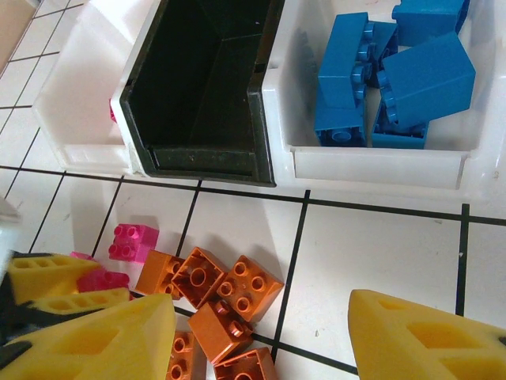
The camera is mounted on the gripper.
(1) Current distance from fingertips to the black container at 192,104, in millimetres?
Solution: 243 millimetres
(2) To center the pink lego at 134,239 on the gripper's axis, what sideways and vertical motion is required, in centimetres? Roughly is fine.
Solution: 10 centimetres to the left, 8 centimetres down
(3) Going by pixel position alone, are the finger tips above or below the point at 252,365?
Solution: above
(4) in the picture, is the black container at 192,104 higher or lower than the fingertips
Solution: higher
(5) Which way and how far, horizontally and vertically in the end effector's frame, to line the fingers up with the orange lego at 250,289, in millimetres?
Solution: 4 millimetres to the left, 75 millimetres down
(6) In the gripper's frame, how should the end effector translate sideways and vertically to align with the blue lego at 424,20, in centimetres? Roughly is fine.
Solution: 11 centimetres to the right, 8 centimetres up
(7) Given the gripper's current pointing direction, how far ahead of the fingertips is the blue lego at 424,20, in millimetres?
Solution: 175 millimetres
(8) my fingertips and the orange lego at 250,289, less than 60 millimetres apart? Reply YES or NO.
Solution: NO
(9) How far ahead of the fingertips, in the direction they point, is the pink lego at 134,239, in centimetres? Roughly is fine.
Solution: 15 centimetres
